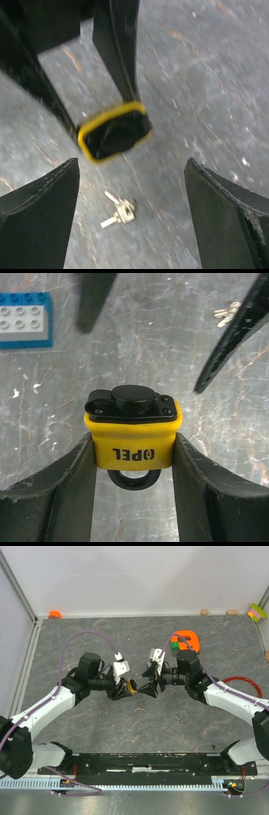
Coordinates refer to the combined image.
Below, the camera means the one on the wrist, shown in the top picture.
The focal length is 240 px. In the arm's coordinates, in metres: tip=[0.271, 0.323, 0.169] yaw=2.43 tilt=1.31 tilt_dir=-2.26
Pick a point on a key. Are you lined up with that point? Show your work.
Key: at (126, 214)
Where the gripper would land, going straight down: (141, 203)
Offset right in the picture ≈ -0.017 m
Offset up in the picture ≈ -0.014 m
Picture right, in the arm's axes = (cos(yaw), sin(yaw)) = (cos(2.43), sin(2.43)) = (-0.757, 0.653)
Picture up, in the arm's axes = (-sin(yaw), cos(yaw)) = (-0.653, -0.757)
Move = offset right × picture right + offset up × picture up = -0.017 × (-0.757, 0.653) + (-0.014) × (-0.653, -0.757) = (0.022, -0.001) m
New position = tip + move = (0.271, 0.323) + (0.022, -0.001) = (0.293, 0.322) m
Distance to move = √(0.022² + (-0.001)²) = 0.022 m
Lined up (within 0.02 m)? 0.022 ≥ 0.02, so no
